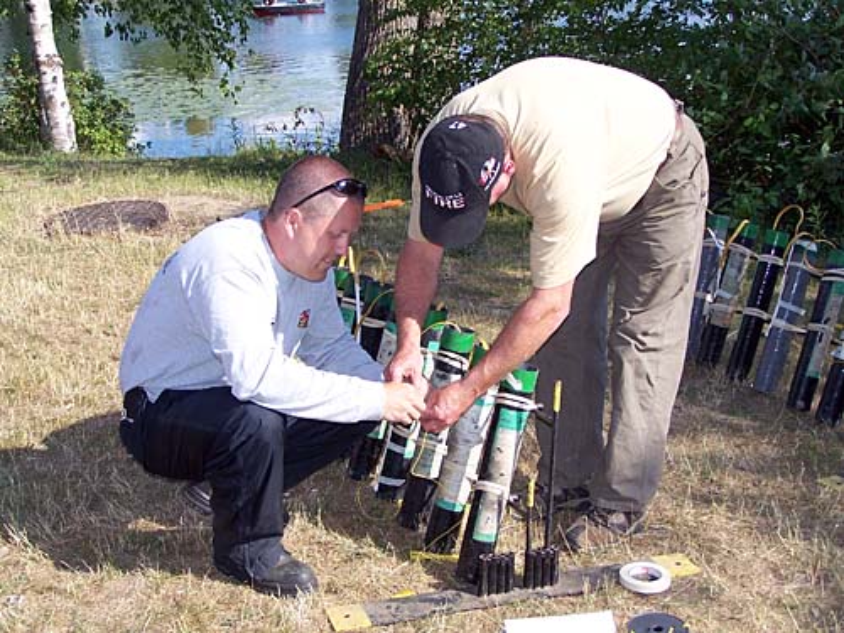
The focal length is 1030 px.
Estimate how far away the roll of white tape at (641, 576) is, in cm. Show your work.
Opposite edges: (618, 578), (672, 578)
True span ≈ 18.8 cm
Span in pixels = 672 - 618 = 54 px
Distance from the camera = focal length · true span / span in pixels = 1030 · 18.8 / 54 = 358.6 cm
